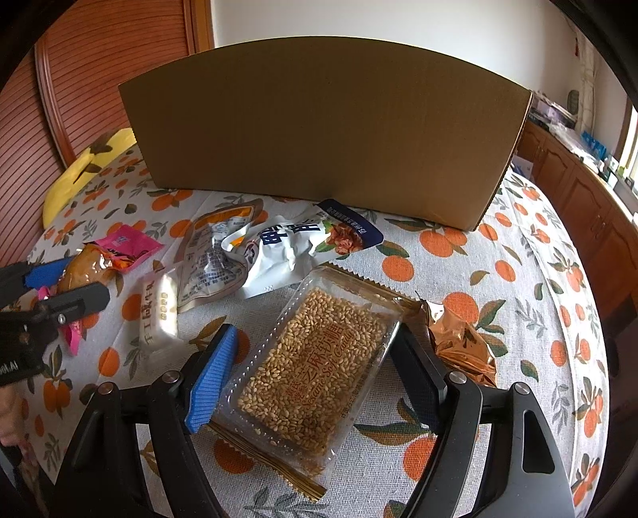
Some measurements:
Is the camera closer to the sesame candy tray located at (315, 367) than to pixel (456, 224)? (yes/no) Yes.
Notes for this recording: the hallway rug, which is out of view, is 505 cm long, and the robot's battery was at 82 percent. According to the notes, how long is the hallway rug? The hallway rug is 505 cm long.
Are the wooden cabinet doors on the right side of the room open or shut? The cabinet doors are shut.
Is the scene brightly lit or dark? It is brightly lit, with daylight coming from the right.
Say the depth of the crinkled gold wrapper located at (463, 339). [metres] 0.093 m.
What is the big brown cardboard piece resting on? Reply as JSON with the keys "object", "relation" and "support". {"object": "brown cardboard piece", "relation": "on", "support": "table covered with a patterned cloth"}
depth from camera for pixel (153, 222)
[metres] 0.180 m.
